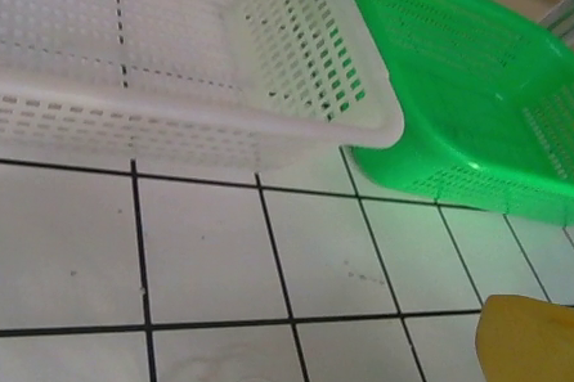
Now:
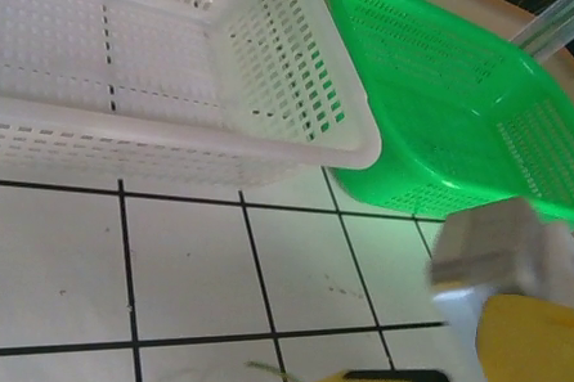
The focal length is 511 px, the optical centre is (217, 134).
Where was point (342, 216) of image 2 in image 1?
[362, 201]
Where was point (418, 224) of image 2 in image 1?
[441, 210]
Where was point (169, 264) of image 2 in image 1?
[183, 247]
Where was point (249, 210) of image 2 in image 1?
[265, 193]
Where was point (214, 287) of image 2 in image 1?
[229, 271]
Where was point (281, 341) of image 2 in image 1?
[299, 327]
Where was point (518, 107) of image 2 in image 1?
[544, 91]
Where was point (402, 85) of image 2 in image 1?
[423, 69]
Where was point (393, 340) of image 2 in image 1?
[415, 328]
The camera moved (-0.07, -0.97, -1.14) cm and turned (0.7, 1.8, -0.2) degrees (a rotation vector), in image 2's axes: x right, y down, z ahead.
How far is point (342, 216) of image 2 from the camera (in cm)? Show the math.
Match in image 1: (362, 201)
Lens distortion: small
With the camera's turn undone = (362, 201) rotated by (-0.7, -1.8, 0.2) degrees = (345, 207)
Disparity in y = 207 - 216 = -9 px, too small to triangulate
Depth by eye ≈ 44.5 cm
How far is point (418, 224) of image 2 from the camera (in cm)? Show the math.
Match in image 1: (441, 210)
Lens distortion: small
With the camera's turn undone = (441, 210) rotated by (-0.7, -1.8, 0.2) degrees = (422, 216)
Disparity in y = 216 - 224 = -8 px, too small to triangulate
Depth by eye ≈ 49.3 cm
